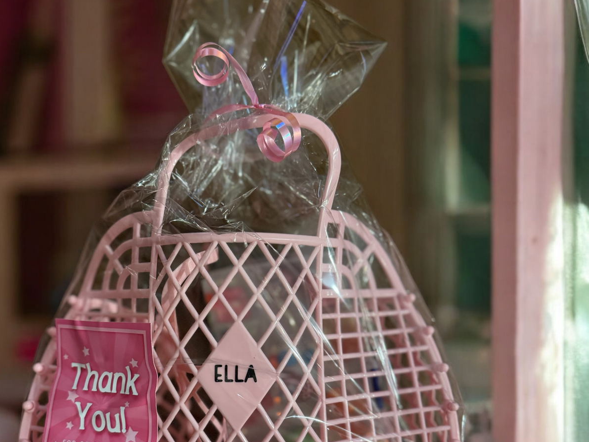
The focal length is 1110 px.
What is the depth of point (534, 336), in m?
0.678
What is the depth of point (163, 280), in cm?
56.6
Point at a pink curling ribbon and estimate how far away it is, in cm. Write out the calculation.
Position in the image: (270, 126)
Edges: (198, 47), (293, 150)
Size in pixels = √((293 − 198)² + (150 − 47)²) = 140 px
Real size ≈ 7.1 cm
Depth = focal length × real size ÷ size in pixels = 1110 × 7.1 ÷ 140 = 56.3 cm
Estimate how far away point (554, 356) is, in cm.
67.5
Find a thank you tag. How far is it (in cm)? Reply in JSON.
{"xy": [99, 434], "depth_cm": 55.4}
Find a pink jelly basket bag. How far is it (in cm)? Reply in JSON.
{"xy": [296, 401], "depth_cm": 57.8}
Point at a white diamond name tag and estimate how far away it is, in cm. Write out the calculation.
Position in the image: (237, 375)
Edges: (235, 428), (238, 322)
Size in pixels = √((238 − 235)² + (428 − 322)²) = 106 px
Real size ≈ 5.3 cm
Depth = focal length × real size ÷ size in pixels = 1110 × 5.3 ÷ 106 = 55.5 cm
